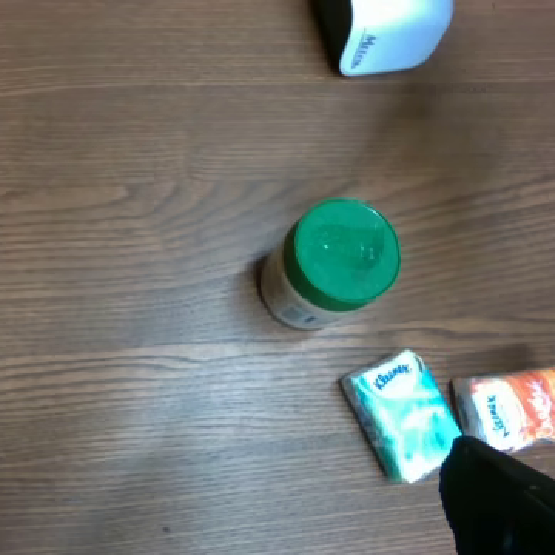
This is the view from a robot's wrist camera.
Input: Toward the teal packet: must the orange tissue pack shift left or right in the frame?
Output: left
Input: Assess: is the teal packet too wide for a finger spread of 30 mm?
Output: Yes.
